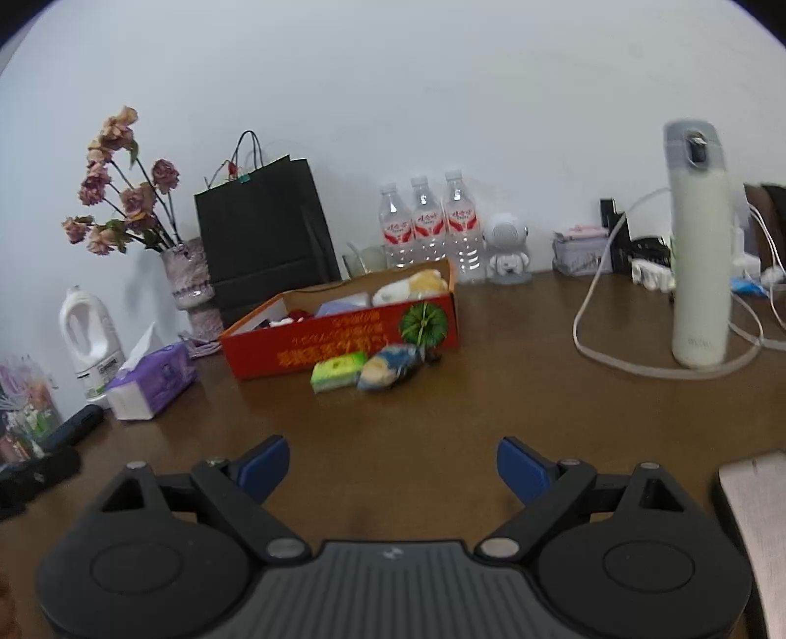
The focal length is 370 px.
To slide the green packet at (338, 369) toward the tall white flask, which way do I push it, right or left, from the camera's view?
=> right
A horizontal line sweeps up the photo from the bottom edge. Which of the green packet at (338, 369) or the tall white flask does it touch first?
=> the green packet
Were the wrist camera rolled upside down about its lens axis, would the green packet at (338, 369) show up to the right or left of the tall white flask?
=> right
Towing the tall white flask and the green packet at (338, 369) away from the lens together, is the green packet at (338, 369) the trailing one?
=> no
Leaving out the nearer of the green packet at (338, 369) and the tall white flask to the camera, is the tall white flask the one left?
=> no
